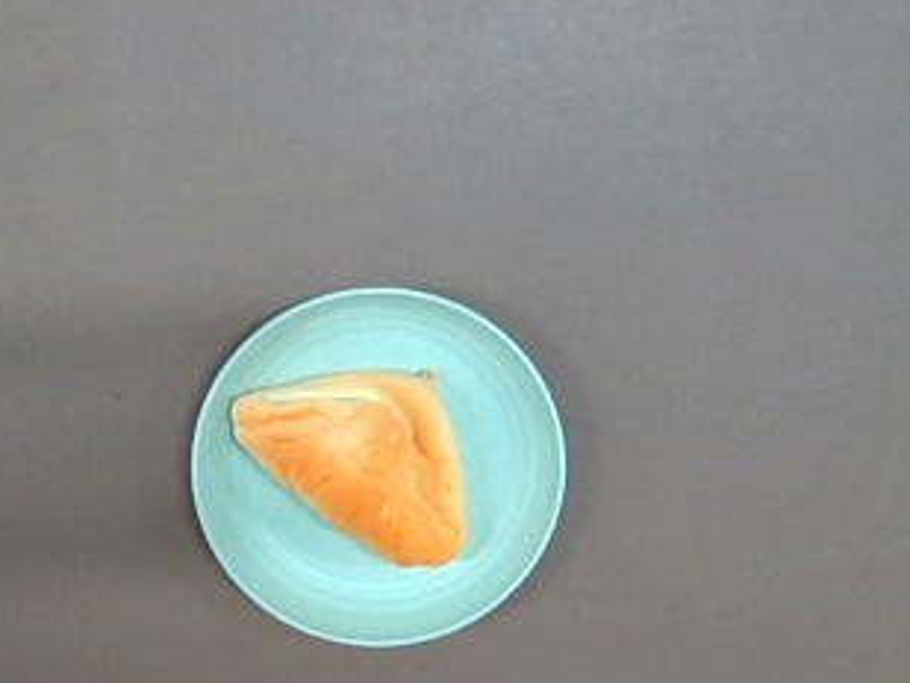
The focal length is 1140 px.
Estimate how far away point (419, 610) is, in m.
0.637
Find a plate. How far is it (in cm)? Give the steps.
Position in the image: (293, 566)
Endpoints: (192, 468), (563, 468)
Size in the image = 563 − 192 = 371 px
Physical size ≈ 20.1 cm
Distance from the camera = focal length × physical size / size in the image = 1140 × 20.1 / 371 = 61.8 cm
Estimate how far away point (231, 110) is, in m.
0.589
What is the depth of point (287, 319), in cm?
60.1
